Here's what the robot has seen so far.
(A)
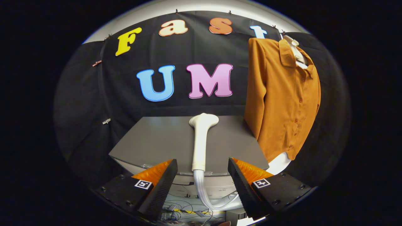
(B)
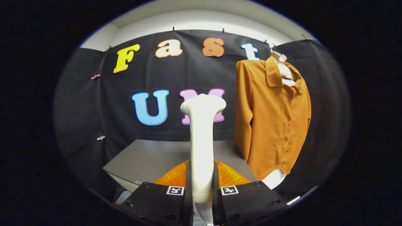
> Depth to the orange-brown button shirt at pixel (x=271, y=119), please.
12.4 in
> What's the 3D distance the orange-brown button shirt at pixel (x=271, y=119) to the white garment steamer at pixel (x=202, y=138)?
12.3 in
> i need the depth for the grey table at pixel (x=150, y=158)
13.2 in
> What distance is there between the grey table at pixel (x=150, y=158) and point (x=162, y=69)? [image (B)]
28.6 in
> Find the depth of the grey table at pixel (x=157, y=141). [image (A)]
13.1 in
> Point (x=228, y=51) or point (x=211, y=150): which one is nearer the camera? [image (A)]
point (x=211, y=150)
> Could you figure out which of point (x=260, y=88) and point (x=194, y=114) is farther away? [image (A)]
point (x=194, y=114)
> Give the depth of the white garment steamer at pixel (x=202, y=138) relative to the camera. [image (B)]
5.2 in
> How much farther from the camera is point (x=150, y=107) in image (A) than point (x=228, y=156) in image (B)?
15.2 in
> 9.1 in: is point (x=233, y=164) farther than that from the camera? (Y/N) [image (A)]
N
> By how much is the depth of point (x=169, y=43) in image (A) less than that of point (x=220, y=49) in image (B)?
7.7 in
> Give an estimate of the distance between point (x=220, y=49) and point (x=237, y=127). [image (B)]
32.7 in
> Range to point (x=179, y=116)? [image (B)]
31.9 in
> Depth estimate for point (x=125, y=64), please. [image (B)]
22.6 in
